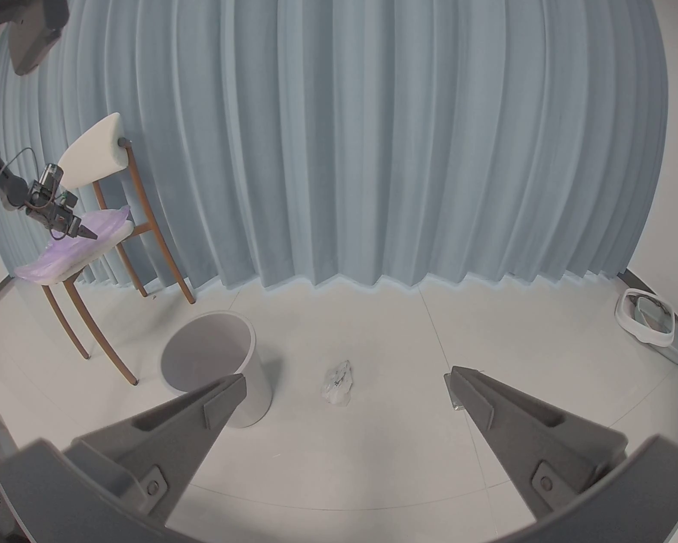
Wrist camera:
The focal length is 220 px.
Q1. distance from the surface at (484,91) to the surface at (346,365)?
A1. Approximately 37 in

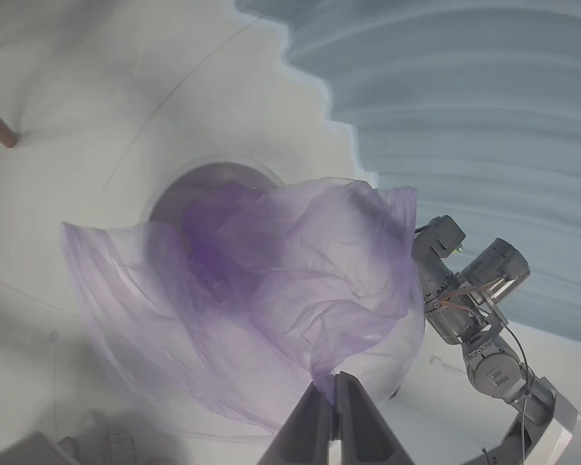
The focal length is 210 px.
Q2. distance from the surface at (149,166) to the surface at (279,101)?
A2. Approximately 14 in

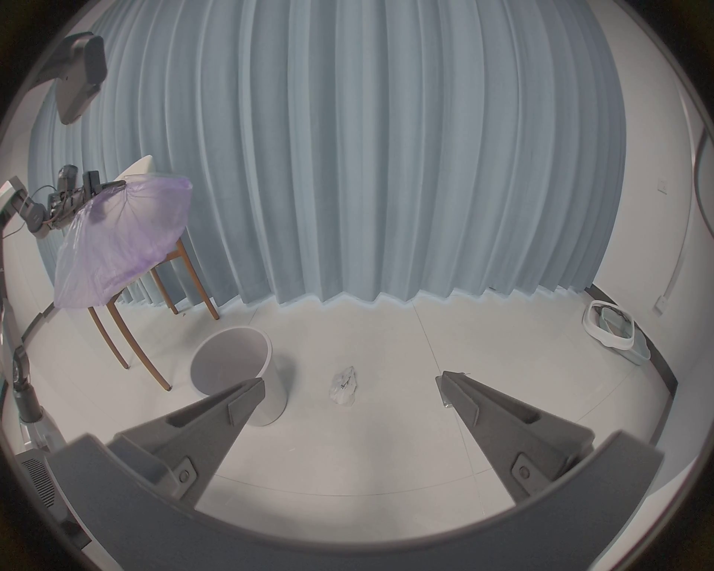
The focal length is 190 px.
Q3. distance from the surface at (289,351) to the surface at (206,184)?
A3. Approximately 31 in

